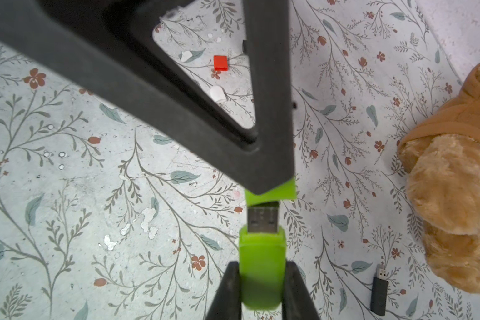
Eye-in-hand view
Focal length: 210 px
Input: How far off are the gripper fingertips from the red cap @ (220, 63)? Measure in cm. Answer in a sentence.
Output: I estimate 23.7 cm.
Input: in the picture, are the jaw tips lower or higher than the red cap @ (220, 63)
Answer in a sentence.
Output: The jaw tips are lower in the picture.
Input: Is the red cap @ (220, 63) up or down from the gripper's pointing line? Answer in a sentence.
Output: In the gripper's frame, pointing straight at the red cap @ (220, 63) requires the gripper to move up.
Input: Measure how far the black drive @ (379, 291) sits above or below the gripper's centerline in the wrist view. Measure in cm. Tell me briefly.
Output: Estimate: 17.7 cm down.
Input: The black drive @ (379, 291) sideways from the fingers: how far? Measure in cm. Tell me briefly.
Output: 15.0 cm to the right or so.
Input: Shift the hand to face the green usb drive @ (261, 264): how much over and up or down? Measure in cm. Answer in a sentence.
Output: Adjust 0.1 cm to the left and 1.4 cm up.
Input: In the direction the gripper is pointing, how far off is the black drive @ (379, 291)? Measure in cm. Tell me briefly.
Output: The black drive @ (379, 291): 10.6 cm.
